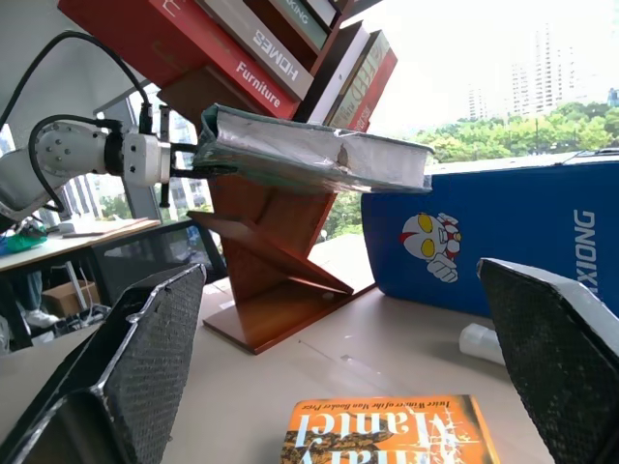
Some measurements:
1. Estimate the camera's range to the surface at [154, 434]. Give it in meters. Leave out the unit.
0.069
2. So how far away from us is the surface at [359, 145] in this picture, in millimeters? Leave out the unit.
287
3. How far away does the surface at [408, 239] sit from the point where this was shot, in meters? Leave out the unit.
0.428
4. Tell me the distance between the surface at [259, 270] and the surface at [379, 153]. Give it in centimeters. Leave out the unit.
32.7
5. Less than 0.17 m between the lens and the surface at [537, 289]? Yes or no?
yes
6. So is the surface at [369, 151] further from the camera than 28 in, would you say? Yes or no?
no
